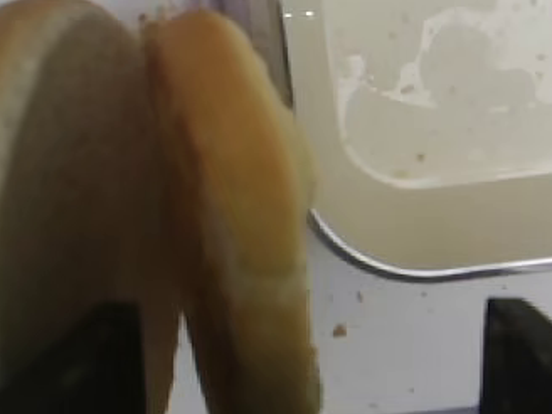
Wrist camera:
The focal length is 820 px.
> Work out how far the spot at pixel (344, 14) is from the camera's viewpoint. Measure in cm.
Roughly 17.5 centimetres
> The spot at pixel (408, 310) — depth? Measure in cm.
Roughly 21.4 centimetres
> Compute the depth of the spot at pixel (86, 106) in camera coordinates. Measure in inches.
Roughly 5.3 inches
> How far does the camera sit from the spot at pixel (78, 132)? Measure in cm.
Roughly 13.2 centimetres
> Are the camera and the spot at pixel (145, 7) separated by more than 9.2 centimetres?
Yes
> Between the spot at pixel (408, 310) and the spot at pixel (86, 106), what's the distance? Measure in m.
Roughly 0.111 metres
